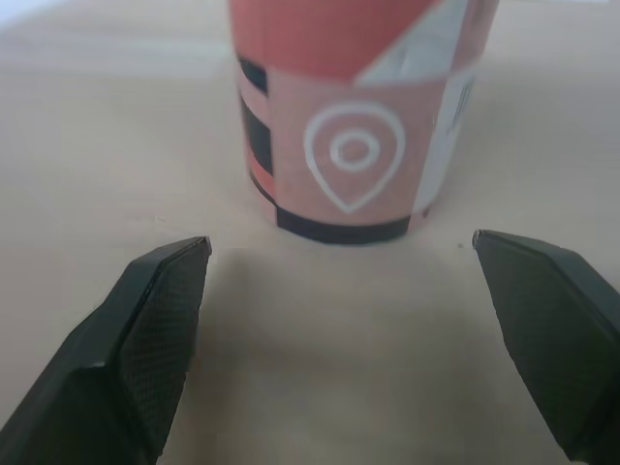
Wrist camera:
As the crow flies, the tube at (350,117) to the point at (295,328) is 5.4cm.
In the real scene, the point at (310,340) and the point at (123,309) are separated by 4.8cm, point to point.
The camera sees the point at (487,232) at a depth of 9.2cm.
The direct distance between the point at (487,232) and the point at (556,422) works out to 4.2cm.
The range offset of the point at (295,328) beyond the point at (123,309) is 3.7cm.
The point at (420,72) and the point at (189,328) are 7.2cm apart.
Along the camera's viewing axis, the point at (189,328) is 8.2cm out.
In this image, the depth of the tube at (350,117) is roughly 8.2cm.
